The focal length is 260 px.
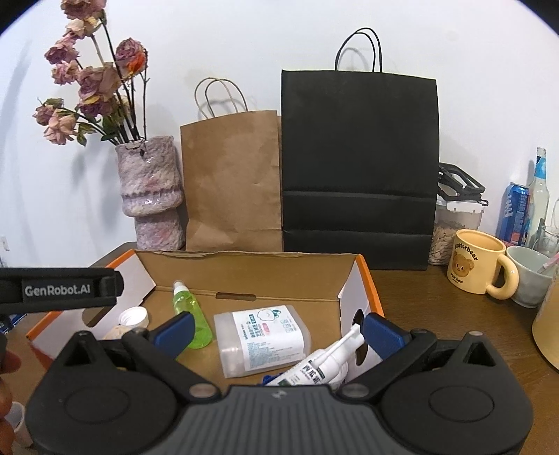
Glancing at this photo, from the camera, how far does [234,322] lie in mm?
236

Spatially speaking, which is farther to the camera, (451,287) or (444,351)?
(451,287)

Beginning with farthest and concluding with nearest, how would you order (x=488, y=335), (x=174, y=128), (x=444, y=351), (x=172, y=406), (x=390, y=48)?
(x=174, y=128), (x=390, y=48), (x=488, y=335), (x=444, y=351), (x=172, y=406)

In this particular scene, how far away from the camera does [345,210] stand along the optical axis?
1.295 feet

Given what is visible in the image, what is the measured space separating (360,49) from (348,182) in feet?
0.943

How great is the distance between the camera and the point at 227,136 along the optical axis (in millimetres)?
430

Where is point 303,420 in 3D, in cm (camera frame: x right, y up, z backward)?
(0.5, -3.5, -4.6)

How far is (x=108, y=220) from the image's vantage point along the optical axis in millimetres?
617

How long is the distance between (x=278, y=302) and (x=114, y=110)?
1.399 feet

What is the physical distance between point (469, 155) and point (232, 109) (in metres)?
0.503

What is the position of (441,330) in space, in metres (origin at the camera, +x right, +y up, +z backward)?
(0.198, -0.095, -0.266)

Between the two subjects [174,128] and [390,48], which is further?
[174,128]

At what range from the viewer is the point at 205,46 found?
403 mm

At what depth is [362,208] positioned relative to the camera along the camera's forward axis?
0.389 meters

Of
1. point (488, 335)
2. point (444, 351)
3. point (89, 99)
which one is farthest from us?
point (89, 99)

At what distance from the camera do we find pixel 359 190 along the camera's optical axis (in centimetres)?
38.0

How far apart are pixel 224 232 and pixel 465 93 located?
1.918 ft

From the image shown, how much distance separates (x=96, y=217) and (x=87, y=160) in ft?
0.570

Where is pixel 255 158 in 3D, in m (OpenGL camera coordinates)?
(-0.045, 0.164, -0.431)

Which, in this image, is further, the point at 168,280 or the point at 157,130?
the point at 157,130

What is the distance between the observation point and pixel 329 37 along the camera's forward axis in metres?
0.366

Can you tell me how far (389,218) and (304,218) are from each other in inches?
5.40

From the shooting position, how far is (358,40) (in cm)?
35.9
